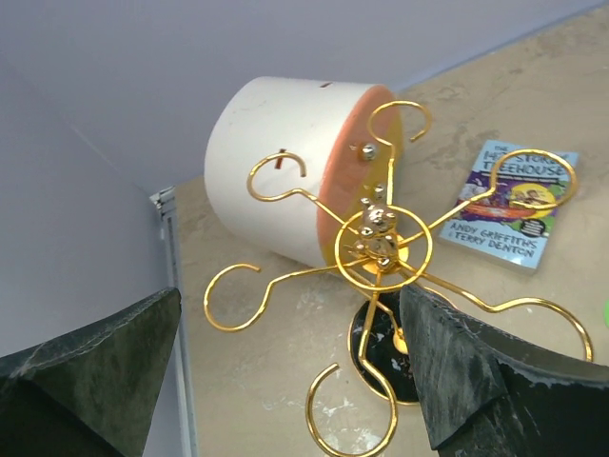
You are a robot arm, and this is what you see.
> fingertips to the white cylinder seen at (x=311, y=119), forward component along the approach axis only?
A. 132 millimetres B. 270 millimetres
B
> so is the white cylinder left of the tool tip or what
A. No B. Yes
A
> How far ahead, along the approach direction, is the disc seen at (x=383, y=354) from the gripper fingers?
A. 125 millimetres B. 265 millimetres
A
> how much left or right till im lined up with the disc seen at (x=383, y=354)
A. 107 millimetres to the right B. 107 millimetres to the left
A
